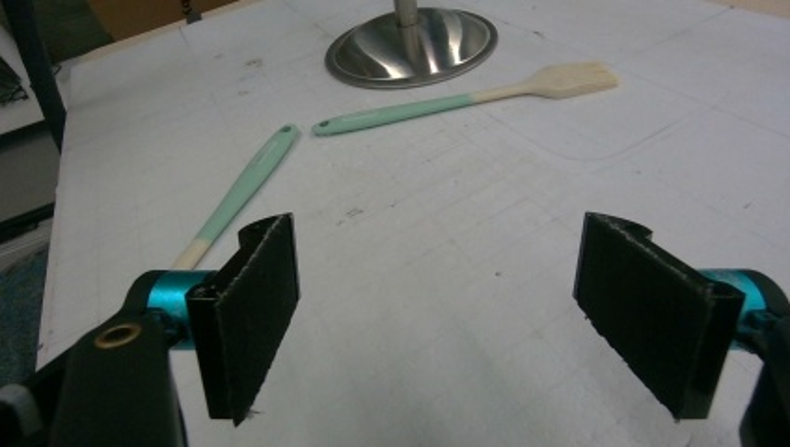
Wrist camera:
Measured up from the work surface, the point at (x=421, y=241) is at 0.0cm.
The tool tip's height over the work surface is 6.5cm.
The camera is 15.2cm above the work surface.
